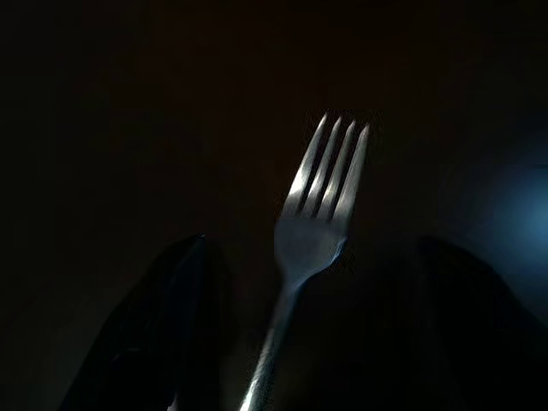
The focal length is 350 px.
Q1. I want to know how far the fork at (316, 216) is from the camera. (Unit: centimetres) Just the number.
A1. 11.6

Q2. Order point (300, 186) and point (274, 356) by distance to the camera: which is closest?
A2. point (274, 356)

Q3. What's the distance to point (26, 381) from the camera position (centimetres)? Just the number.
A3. 10.0

